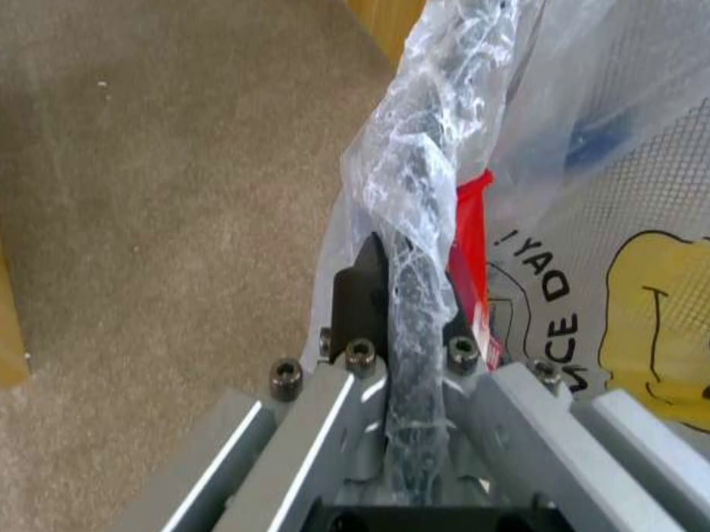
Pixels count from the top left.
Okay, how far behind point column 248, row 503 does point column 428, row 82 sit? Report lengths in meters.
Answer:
Just about 0.060 m.
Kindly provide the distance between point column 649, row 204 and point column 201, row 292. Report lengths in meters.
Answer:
About 0.485 m apart.
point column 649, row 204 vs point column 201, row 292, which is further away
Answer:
Point column 201, row 292.
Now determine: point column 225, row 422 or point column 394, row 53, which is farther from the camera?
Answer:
Point column 394, row 53 is deeper.
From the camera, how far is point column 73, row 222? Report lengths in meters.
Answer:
About 0.520 m.
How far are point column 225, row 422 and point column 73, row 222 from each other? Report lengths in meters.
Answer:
Looks like 0.579 m.
